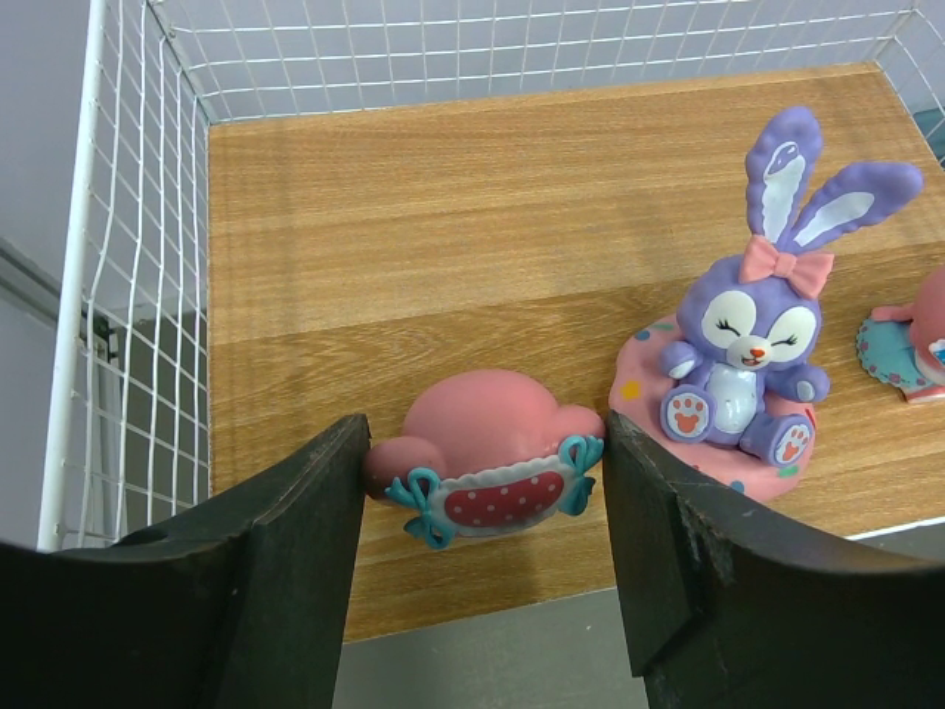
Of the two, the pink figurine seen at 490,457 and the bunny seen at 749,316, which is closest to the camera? the pink figurine
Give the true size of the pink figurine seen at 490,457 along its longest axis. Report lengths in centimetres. ~5.7 cm
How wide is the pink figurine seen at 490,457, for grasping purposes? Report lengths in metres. ~0.039 m
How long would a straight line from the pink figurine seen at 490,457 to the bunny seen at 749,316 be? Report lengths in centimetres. ~7.8 cm
